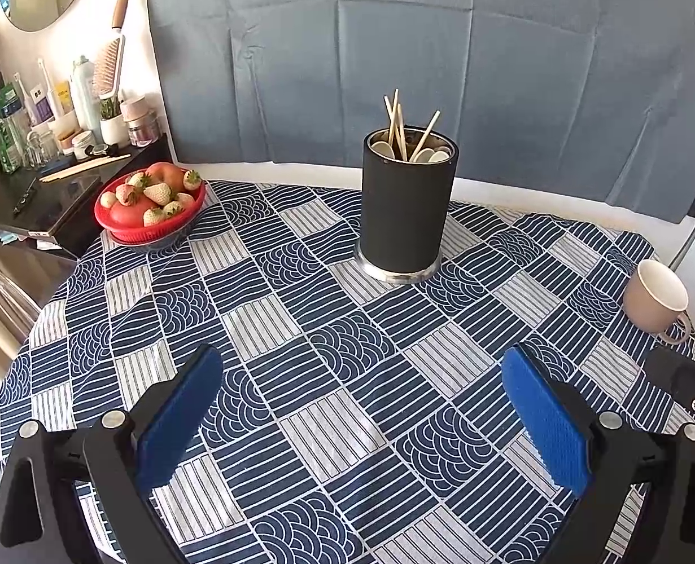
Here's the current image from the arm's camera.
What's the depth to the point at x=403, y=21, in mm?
It's roughly 411 millimeters from the lens.
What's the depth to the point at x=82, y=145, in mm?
It's roughly 557 millimeters from the lens.
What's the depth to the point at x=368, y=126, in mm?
It's roughly 556 millimeters from the lens.
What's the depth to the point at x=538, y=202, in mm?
It's roughly 579 millimeters from the lens.
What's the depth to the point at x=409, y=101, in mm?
It's roughly 507 millimeters from the lens.
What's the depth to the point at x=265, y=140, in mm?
It's roughly 611 millimeters from the lens.
